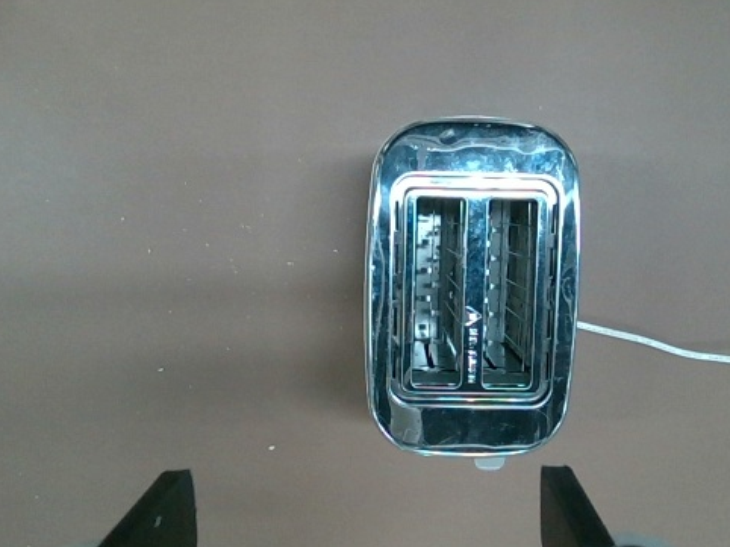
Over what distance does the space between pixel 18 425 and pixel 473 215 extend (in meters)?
0.535

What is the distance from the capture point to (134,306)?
0.621 meters

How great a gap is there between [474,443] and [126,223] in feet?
1.347

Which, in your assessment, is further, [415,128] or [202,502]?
[202,502]

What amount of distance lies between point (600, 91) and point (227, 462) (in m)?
0.545

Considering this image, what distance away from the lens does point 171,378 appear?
0.626 metres

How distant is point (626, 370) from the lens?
1.965 ft

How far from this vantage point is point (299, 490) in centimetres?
63.2

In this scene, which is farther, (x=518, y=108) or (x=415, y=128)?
(x=518, y=108)

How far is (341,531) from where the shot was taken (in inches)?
24.96

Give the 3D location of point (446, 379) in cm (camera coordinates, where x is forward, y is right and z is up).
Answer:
(44.1, 6.2, -8.0)

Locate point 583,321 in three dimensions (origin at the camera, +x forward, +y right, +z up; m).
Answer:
(0.596, 0.228, -0.051)

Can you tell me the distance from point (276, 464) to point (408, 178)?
0.367m

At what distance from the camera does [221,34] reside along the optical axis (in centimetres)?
58.8

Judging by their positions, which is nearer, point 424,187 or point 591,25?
point 424,187

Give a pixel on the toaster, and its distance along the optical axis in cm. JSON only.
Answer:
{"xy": [473, 300], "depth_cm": 42.2}

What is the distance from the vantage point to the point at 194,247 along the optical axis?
2.003ft

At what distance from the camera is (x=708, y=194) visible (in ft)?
1.890
